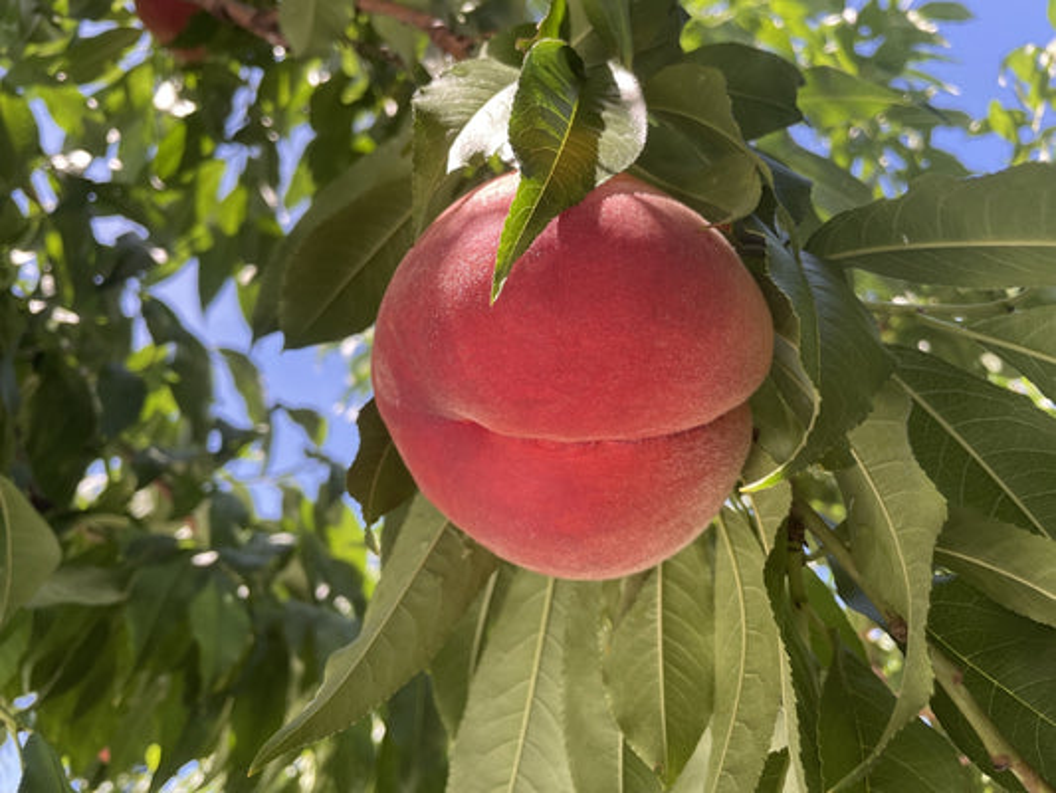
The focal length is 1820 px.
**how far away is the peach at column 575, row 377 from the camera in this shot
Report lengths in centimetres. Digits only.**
34.7

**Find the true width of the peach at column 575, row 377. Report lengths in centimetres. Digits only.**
7.9

